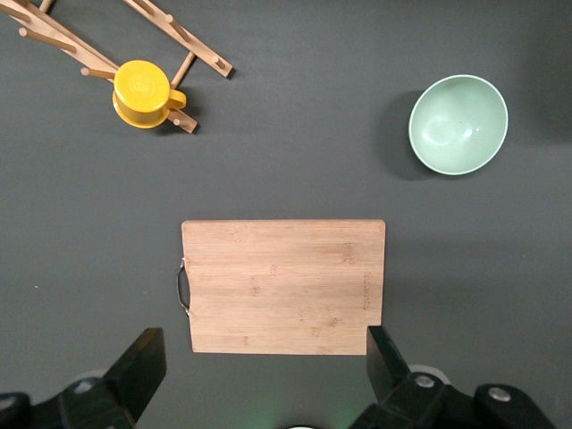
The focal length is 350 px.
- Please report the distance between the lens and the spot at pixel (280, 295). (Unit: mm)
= 583
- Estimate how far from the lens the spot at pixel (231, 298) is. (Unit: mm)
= 590
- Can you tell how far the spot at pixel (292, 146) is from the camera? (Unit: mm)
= 545
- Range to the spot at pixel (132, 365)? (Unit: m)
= 0.120
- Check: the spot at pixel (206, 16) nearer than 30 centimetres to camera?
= nope
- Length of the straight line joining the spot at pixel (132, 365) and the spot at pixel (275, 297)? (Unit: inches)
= 18.6
